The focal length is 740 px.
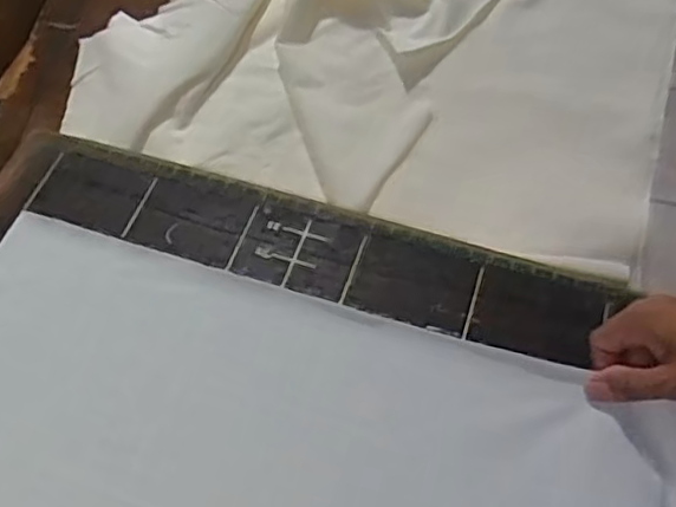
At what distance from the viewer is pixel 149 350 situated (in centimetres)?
57.5

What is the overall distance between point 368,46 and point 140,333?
0.488 metres

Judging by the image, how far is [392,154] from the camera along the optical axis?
2.807 feet

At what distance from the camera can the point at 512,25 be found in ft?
2.901

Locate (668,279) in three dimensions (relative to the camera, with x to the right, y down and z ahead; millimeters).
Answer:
(795, 61, 1823)

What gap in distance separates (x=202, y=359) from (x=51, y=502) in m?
0.145

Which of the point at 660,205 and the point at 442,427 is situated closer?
the point at 442,427

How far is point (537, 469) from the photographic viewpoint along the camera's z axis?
21.00 inches

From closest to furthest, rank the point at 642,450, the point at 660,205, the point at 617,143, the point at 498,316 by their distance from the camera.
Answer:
the point at 642,450 → the point at 498,316 → the point at 617,143 → the point at 660,205

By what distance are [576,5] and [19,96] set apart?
725 mm

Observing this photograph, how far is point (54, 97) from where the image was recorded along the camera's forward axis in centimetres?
99.3

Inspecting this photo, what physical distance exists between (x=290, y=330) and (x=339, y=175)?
324mm

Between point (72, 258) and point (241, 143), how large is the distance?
1.112 ft

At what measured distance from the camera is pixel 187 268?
60.5 centimetres

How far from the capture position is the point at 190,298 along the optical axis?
59.0 cm

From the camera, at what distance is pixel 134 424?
1.808 ft

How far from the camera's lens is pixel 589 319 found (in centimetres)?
58.6

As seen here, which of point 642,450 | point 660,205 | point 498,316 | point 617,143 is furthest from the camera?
point 660,205

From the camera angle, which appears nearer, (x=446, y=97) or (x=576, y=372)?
(x=576, y=372)

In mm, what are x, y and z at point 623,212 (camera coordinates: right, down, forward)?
(301, -44, 794)

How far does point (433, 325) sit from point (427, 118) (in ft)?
1.134

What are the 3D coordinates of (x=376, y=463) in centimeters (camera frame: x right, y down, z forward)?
(2.7, 15.2, 54.0)
